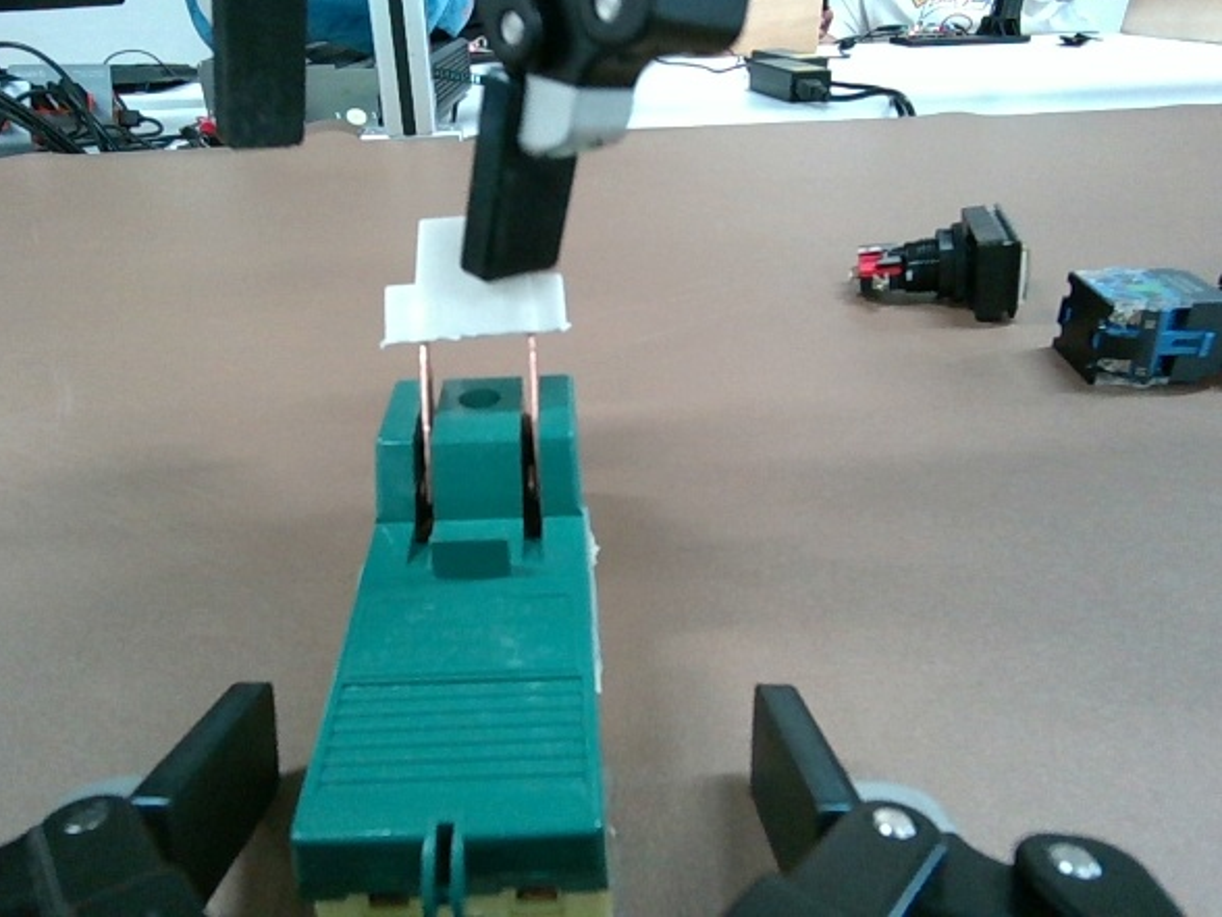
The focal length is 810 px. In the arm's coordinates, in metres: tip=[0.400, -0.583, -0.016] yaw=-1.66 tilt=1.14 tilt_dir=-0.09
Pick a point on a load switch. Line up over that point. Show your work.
Load switch: at (464, 701)
Where the gripper would land: (512, 731)
Offset right in the picture ≈ -0.004 m
Offset up in the picture ≈ -0.024 m (measured parallel to the ground, though from here the point appears above the landing spot)
Picture right, in the arm's axes = (cos(yaw), sin(yaw)) = (cos(-1.66), sin(-1.66)) = (-0.089, -0.996)
Picture up, in the arm's axes = (-sin(yaw), cos(yaw)) = (0.996, -0.089)
Move = offset right · picture right + offset up · picture up = -0.004 · (-0.089, -0.996) + (-0.024) · (0.996, -0.089) = (-0.024, 0.006) m
Goal = tip + move = (0.400, -0.583) + (-0.024, 0.006) = (0.376, -0.577) m
Distance to move = √((-0.024)² + 0.006²) = 0.025 m
Lined up already (within 0.02 m)? 0.025 ≥ 0.02, so no
